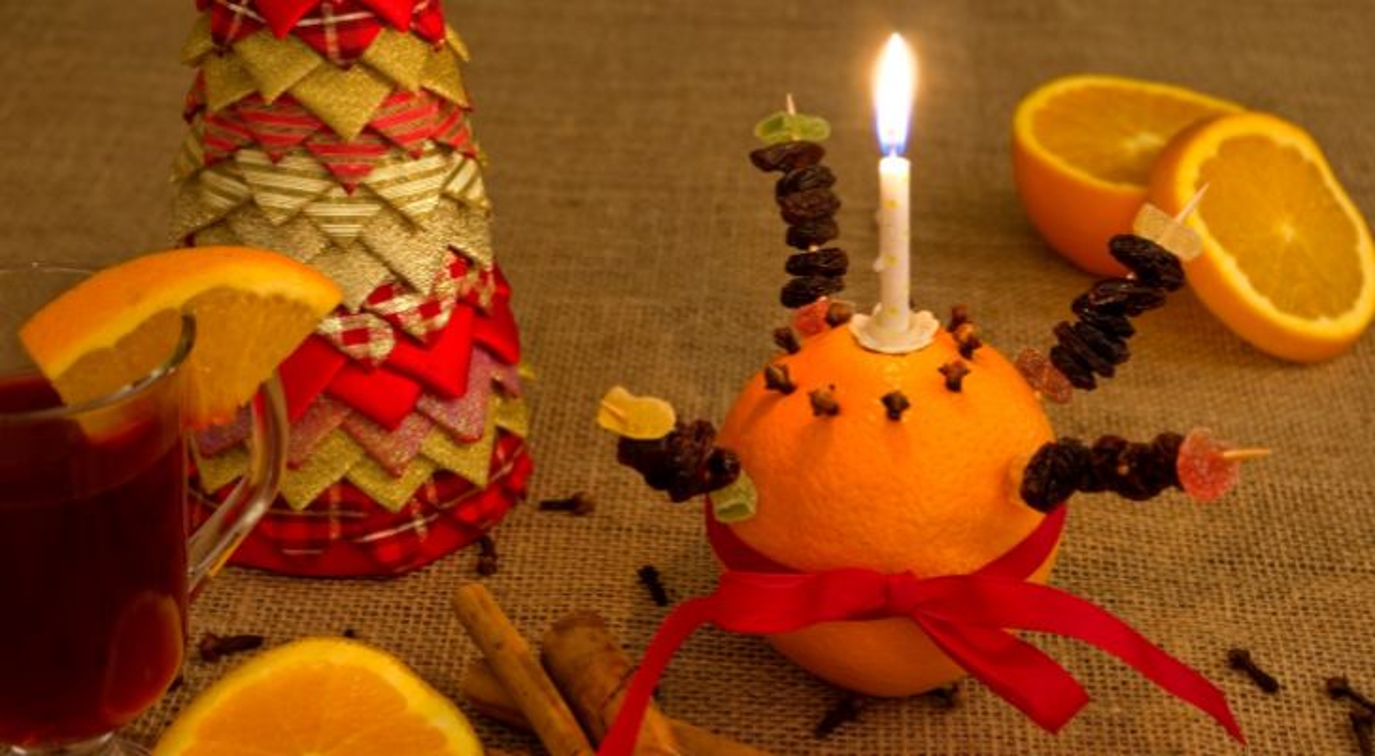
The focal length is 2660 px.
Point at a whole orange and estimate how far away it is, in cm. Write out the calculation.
Pixel: (886, 490)
Endpoints: (848, 687), (943, 331)
Apparent size = √((943 - 848)² + (687 - 331)²) = 368 px
Actual size ≈ 8.2 cm
Depth = focal length × actual size / apparent size = 2660 × 8.2 / 368 = 59.3 cm
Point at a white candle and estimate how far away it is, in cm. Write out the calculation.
Pixel: (896, 212)
Endpoints: (896, 34), (896, 352)
Apparent size = 352 - 34 = 318 px
Actual size ≈ 7.0 cm
Depth = focal length × actual size / apparent size = 2660 × 7.0 / 318 = 58.6 cm
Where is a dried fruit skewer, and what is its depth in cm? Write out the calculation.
Pixel: (1132, 467)
Endpoints: (1022, 475), (1268, 452)
Apparent size = √((1268 - 1022)² + (475 - 452)²) = 247 px
Actual size ≈ 5.3 cm
Depth = focal length × actual size / apparent size = 2660 × 5.3 / 247 = 57.1 cm
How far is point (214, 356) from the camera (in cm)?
56.8
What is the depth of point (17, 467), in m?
0.53
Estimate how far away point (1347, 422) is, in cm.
75.0
